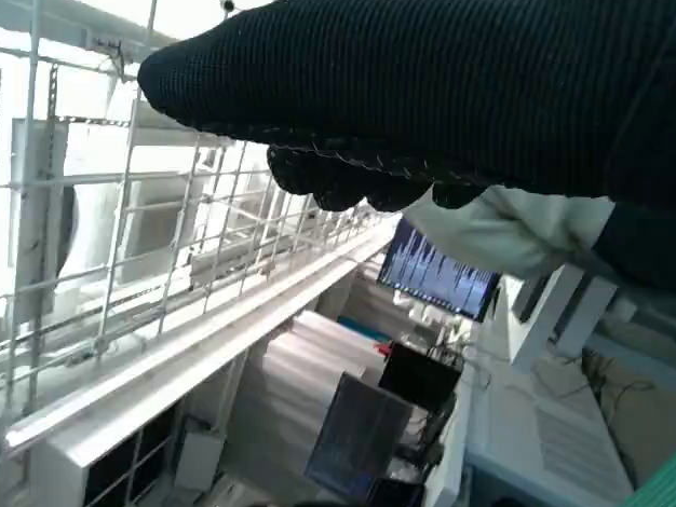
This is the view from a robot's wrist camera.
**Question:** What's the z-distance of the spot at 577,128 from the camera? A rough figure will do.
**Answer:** 53 millimeters.

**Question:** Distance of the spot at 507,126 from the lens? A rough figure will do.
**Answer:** 57 millimeters.

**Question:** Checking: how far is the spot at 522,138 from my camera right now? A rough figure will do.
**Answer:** 57 millimeters.

